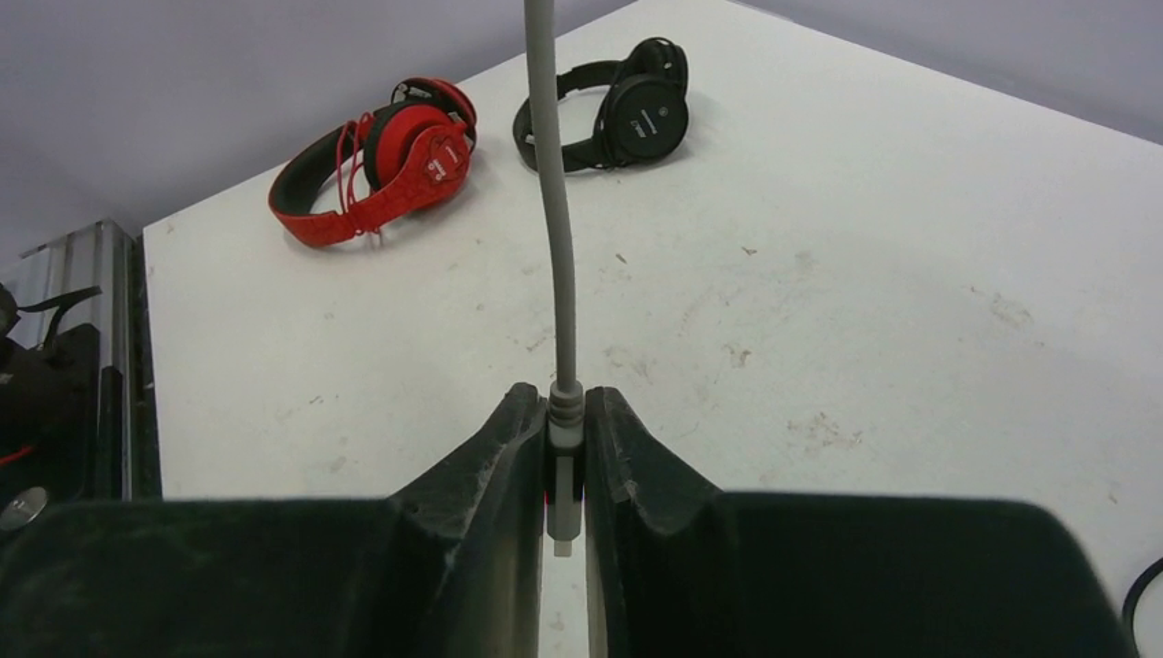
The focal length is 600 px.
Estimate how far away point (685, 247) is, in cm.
44.0
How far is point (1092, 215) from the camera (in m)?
0.39
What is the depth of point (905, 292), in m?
0.37
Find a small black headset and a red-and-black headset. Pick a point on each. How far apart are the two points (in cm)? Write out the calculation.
Small black headset: at (643, 117), depth ≈ 48.8 cm
Red-and-black headset: at (413, 137), depth ≈ 48.4 cm
Gap in the image plane ≈ 18.9 cm
Depth gap = 48.8 − 48.4 = 0.4 cm
Distance = √(gap in the image plane² + depth gap²) = √(18.9² + 0.4²) = 18.9 cm
